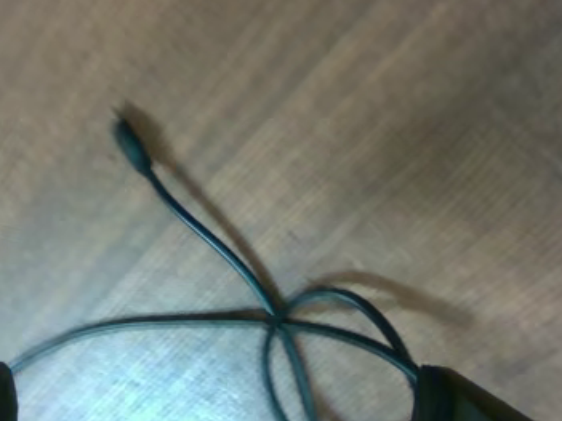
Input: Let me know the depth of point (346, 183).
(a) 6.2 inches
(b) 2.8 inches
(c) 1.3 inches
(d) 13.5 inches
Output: a
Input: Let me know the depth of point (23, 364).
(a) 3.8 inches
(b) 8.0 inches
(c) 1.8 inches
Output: b
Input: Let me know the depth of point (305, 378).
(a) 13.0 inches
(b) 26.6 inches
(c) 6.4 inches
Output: c
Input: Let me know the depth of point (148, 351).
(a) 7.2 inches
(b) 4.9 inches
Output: a
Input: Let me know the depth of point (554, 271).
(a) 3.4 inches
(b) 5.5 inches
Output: b
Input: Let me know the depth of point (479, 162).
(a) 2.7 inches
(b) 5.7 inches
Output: b
